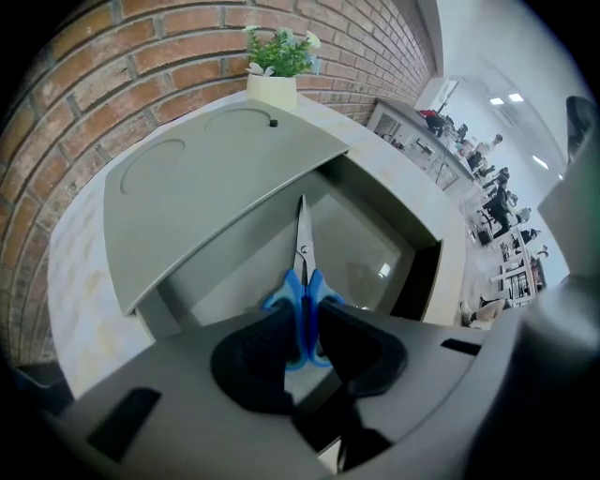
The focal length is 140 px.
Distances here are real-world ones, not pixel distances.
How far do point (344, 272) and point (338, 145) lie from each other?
13.2 cm

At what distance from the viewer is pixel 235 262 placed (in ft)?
0.390

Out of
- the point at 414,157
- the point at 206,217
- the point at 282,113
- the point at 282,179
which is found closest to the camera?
the point at 206,217

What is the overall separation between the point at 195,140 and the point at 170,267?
0.132 m

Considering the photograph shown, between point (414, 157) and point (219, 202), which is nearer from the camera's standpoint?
point (219, 202)

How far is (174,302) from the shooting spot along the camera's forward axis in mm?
95

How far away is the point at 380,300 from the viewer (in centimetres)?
12.4

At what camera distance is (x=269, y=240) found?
0.132 meters

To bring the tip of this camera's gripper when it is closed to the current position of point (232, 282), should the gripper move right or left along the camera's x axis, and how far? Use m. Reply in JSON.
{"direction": "left", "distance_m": 0.067}

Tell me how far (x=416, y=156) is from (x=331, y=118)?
9.800 ft

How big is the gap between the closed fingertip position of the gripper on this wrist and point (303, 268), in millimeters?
31

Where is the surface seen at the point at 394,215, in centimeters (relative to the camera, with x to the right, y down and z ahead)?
(10.9, -2.6, 14.7)

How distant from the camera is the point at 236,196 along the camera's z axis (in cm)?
9.1

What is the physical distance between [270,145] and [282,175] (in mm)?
43

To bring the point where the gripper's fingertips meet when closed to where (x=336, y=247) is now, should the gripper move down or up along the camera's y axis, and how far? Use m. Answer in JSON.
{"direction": "up", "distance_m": 0.044}

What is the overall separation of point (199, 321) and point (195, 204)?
0.311 feet

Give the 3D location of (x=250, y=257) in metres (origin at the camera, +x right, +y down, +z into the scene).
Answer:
(-0.045, 0.018, 0.123)

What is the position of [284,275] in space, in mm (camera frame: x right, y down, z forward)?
(-14, 33, 122)

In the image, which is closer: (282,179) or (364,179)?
(282,179)

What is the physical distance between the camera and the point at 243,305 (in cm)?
10.7

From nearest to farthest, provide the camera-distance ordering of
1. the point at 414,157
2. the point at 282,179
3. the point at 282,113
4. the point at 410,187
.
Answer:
the point at 282,179, the point at 282,113, the point at 410,187, the point at 414,157

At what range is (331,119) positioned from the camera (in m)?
0.270

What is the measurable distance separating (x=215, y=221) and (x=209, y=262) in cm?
5.4

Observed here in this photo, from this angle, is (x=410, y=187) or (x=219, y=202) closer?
(x=219, y=202)

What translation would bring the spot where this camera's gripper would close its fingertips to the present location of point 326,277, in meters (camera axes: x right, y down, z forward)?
(0.016, -0.016, 0.016)

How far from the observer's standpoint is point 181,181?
8.9 cm

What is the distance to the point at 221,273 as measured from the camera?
11.3 centimetres
